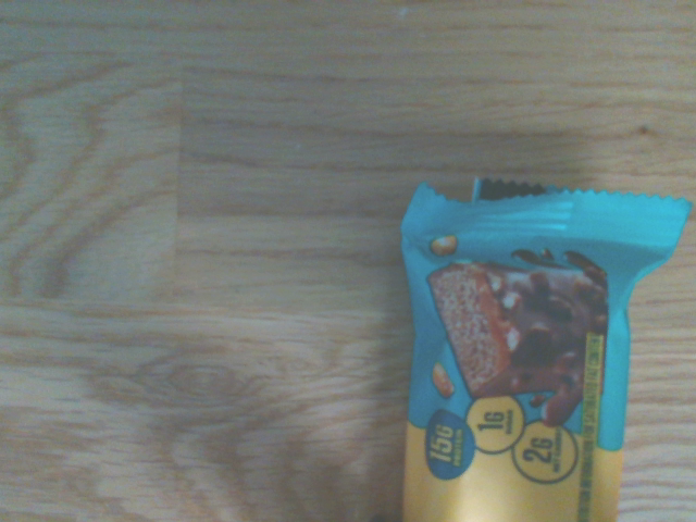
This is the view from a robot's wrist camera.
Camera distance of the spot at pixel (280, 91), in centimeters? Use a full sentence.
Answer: Measured from the camera, the spot at pixel (280, 91) is 15 centimeters away.
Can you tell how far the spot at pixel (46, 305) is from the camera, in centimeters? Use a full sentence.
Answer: Measured from the camera, the spot at pixel (46, 305) is 14 centimeters away.
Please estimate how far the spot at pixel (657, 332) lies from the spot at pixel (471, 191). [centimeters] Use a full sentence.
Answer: The straight-line distance between the spot at pixel (657, 332) and the spot at pixel (471, 191) is 6 centimeters.
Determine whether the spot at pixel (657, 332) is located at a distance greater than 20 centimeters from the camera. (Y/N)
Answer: N
